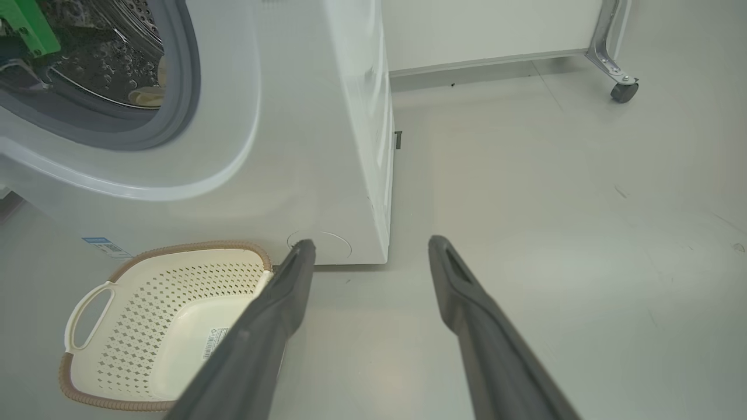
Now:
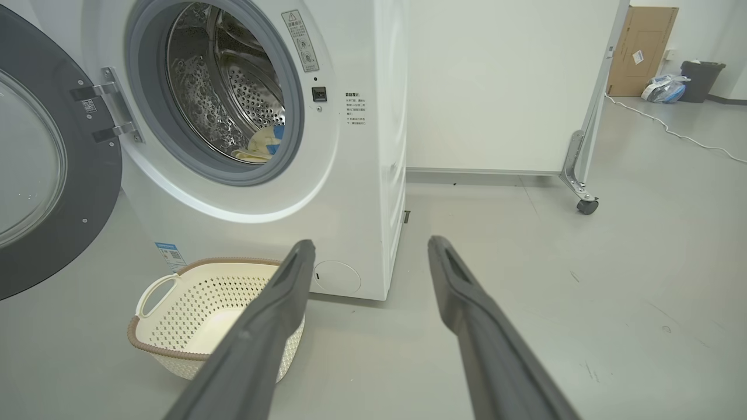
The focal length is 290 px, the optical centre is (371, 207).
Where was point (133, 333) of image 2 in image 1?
[67, 380]
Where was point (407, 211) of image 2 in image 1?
[398, 132]
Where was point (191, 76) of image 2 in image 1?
out of view
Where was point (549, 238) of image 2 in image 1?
[581, 142]
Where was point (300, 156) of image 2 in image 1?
[208, 89]
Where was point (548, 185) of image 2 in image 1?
[570, 68]
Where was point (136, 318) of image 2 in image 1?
[68, 355]
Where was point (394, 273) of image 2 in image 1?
[394, 220]
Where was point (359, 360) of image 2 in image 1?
[365, 343]
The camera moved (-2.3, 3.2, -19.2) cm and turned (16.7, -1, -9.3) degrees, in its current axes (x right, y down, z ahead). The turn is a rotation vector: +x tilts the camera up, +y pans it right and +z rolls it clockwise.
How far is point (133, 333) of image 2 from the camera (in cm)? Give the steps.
Match in image 1: (67, 380)
Lens distortion: too large to triangulate
Depth ≈ 48.1 cm
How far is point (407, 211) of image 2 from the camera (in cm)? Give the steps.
Match in image 1: (398, 132)
Lens distortion: small
Without the rotation = (398, 132) rotated by (-16.7, 1, 9.3) degrees = (407, 223)
Shift in y = 223 − 211 = 12 px
Pixels from centre = 223 − 207 = 16 px
Depth = (focal length × move down − pixels from centre × move ahead) ÷ shift = (290 × 3.2 − 16 × (-19.2)) ÷ 12 = (928 − (-307.2)) ÷ 12 = 1235.2 ÷ 12 = 102.9 cm
